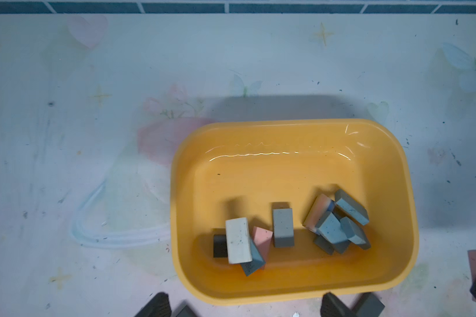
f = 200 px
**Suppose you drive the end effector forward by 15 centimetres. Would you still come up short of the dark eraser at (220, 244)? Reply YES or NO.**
NO

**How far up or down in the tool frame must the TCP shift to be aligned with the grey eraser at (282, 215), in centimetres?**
In the tool frame, the vertical correction needed to align with the grey eraser at (282, 215) is 5.7 centimetres down.

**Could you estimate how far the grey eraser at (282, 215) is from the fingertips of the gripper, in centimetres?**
It measures 15.0 centimetres.

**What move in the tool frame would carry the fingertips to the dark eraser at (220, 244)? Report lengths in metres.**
Move the gripper 0.032 metres left, 0.081 metres down and 0.112 metres forward.

